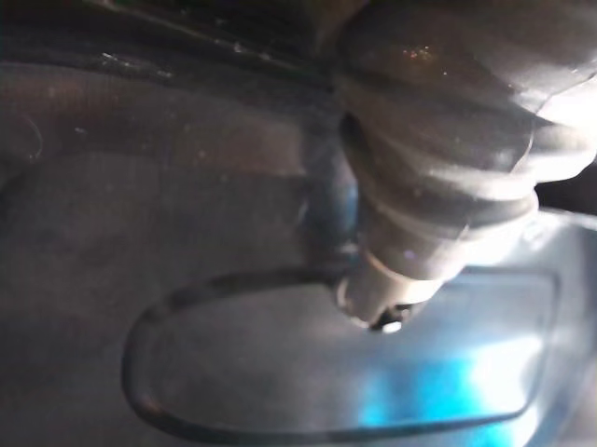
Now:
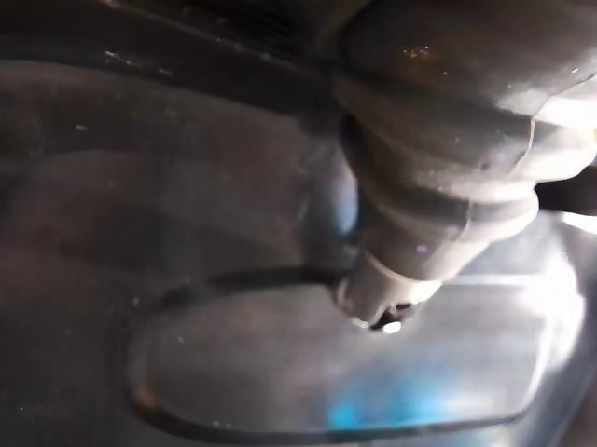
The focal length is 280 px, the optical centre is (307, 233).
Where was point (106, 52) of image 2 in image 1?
on the gripper
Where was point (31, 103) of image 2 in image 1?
on the gripper
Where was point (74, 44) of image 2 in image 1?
on the gripper
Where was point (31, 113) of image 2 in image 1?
on the gripper
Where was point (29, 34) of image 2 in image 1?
on the gripper
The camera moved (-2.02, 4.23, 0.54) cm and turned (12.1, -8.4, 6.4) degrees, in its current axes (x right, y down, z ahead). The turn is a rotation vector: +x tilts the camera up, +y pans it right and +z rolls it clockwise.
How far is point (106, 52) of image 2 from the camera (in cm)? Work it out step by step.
Same point in image 1: it moves with the camera, so can't triangulate
Estimated depth ≈ 6.4 cm
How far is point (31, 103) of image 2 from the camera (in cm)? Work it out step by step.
Same point in image 1: it moves with the camera, so can't triangulate
Estimated depth ≈ 6.3 cm
